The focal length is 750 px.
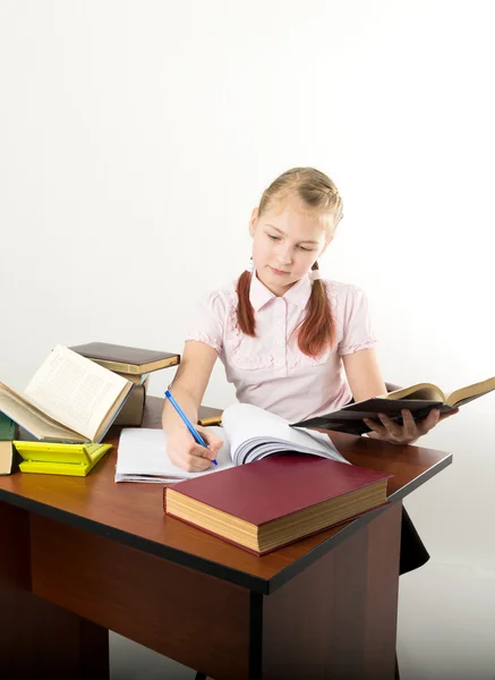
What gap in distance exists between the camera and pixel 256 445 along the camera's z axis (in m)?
1.25

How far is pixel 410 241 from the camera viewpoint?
3172mm

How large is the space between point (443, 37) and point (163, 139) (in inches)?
51.1

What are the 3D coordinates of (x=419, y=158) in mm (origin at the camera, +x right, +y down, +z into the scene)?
(721, -761, 3121)

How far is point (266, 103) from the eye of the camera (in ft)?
10.9

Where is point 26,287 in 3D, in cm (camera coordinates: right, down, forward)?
(-110, -26, 372)

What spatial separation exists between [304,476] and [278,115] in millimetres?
2473

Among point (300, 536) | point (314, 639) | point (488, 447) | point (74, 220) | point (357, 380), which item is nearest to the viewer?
point (300, 536)

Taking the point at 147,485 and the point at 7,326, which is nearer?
the point at 147,485

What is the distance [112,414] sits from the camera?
1473 millimetres

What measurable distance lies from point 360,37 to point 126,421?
7.29 ft

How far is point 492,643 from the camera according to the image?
208cm

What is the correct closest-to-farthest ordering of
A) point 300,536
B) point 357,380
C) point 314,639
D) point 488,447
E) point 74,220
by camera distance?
1. point 300,536
2. point 314,639
3. point 357,380
4. point 488,447
5. point 74,220

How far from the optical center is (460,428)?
313 cm

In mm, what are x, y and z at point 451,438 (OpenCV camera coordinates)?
(851, 409, 3109)

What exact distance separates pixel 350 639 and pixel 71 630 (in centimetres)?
73

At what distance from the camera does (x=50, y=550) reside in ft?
4.93

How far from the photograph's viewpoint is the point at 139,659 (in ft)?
6.51

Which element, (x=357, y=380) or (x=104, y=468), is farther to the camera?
(x=357, y=380)

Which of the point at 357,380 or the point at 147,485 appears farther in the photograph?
the point at 357,380

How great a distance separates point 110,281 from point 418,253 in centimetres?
144

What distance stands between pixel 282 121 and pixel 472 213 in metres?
0.92

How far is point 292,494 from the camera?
1.06 meters
